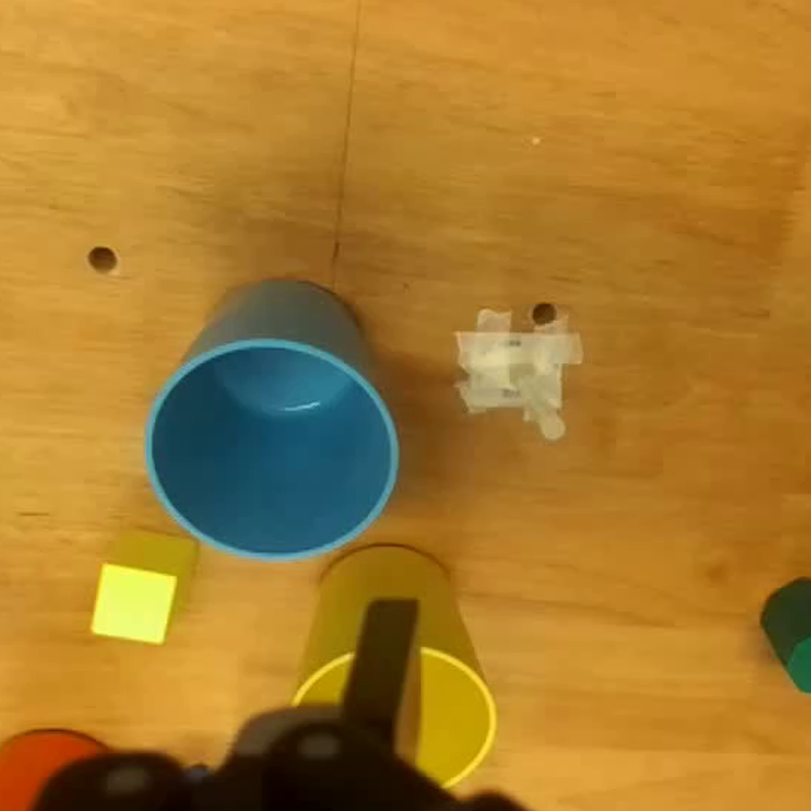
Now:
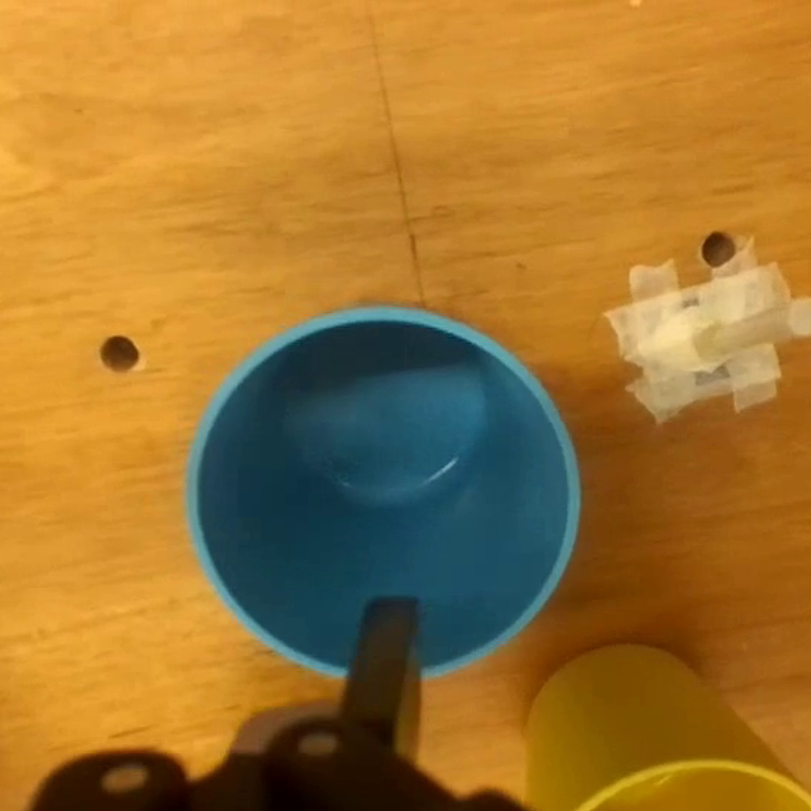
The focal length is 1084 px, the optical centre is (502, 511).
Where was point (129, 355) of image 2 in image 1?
[109, 262]
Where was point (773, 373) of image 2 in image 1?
[556, 403]
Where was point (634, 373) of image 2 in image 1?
[463, 376]
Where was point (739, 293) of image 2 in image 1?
[549, 346]
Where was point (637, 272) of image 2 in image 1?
[484, 313]
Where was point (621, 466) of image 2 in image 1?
[436, 433]
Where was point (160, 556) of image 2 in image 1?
[92, 403]
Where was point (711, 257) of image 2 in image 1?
[537, 318]
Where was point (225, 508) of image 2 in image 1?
[165, 421]
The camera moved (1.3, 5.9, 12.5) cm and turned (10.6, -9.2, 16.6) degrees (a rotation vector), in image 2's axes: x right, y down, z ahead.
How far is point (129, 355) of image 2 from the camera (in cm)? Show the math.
Same point in image 1: (109, 262)
Lens distortion: small
Without the rotation = (109, 262) rotated by (-10.6, 9.2, -16.6) degrees = (277, 561)
Parallax in y = 561 - 355 = 206 px
Pixels from centre = 561 - 511 = 50 px
Depth = (focal length * move down - pixels from centre * move ahead) / parallax = (1084 * 5.9 - 50 * 12.5) / 206 = (6395.6 - 625) / 206 = 5770.6 / 206 = 28.0 cm
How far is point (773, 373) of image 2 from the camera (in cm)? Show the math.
Same point in image 1: (556, 403)
Lens distortion: small
Without the rotation = (556, 403) rotated by (-10.6, 9.2, -16.6) degrees = (726, 565)
Parallax in y = 565 - 373 = 192 px
Pixels from centre = 565 - 511 = 54 px
Depth = (focal length * move down - pixels from centre * move ahead) / parallax = (1084 * 5.9 - 54 * 12.5) / 192 = (6395.6 - 675) / 192 = 5720.6 / 192 = 29.8 cm
